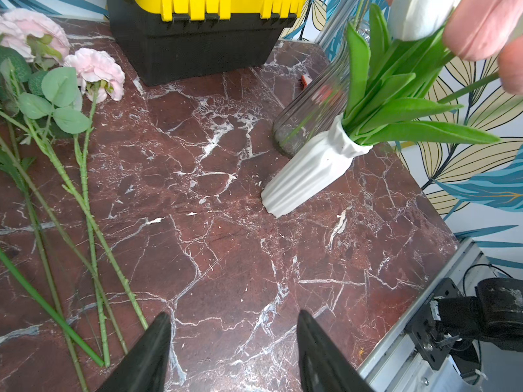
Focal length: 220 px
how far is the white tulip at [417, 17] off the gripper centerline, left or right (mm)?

Right by 116 mm.

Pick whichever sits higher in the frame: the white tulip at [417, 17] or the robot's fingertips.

The white tulip at [417, 17].

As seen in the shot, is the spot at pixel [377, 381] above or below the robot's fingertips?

Below.

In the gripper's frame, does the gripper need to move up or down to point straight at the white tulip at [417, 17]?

Up.

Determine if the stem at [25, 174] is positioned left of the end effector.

Yes.

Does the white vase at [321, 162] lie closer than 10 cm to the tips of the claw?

No.

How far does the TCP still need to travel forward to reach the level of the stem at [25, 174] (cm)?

15.8 cm.

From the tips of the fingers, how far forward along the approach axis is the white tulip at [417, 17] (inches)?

4.2 in.

